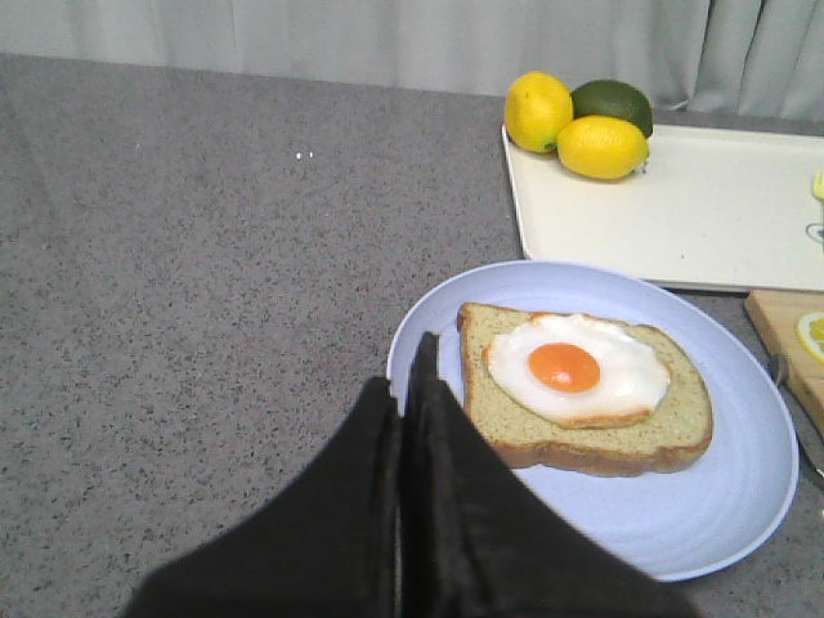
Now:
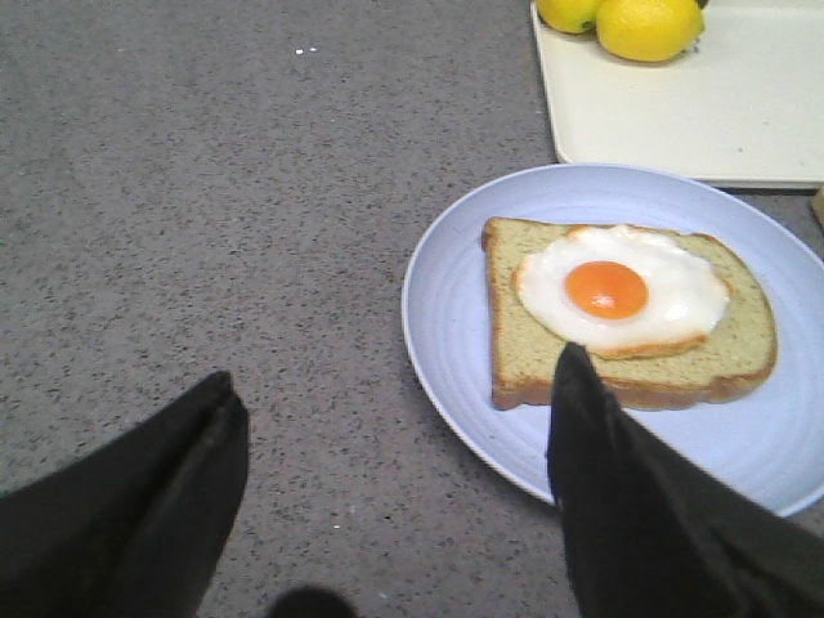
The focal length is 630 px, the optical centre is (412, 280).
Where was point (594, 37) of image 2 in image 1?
[555, 157]
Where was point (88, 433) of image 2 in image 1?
[95, 477]
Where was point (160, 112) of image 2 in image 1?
[172, 200]
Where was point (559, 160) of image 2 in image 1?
[525, 257]
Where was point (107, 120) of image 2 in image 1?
[124, 205]
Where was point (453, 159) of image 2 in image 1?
[433, 252]
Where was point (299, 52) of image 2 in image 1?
[298, 156]
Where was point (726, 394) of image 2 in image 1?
[670, 464]
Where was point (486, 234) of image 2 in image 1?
[461, 317]
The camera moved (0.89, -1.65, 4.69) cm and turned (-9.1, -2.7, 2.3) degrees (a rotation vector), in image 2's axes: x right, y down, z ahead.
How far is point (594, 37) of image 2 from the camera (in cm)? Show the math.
Match in image 1: (555, 157)
Lens distortion: small
With the camera's turn undone = (555, 157) rotated by (9.1, 2.7, -2.3) degrees = (587, 40)
Parallax in x = 587 - 594 = -7 px, too small to triangulate
Depth ~ 54.5 cm
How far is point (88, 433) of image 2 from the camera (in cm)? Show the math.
Match in image 1: (95, 477)
Lens distortion: small
With the camera's turn undone = (95, 477) rotated by (9.1, 2.7, -2.3) degrees = (148, 380)
Parallax in x = 148 - 88 = 60 px
Pixels from centre = 148 - 412 = -264 px
Depth = (focal length * move right - pixels from centre * move ahead) / parallax = (630 * 0.89 - (-264) * 4.69) / 60 = (560.7 - (-1238.16)) / 60 = 1798.86 / 60 = 30.0 cm
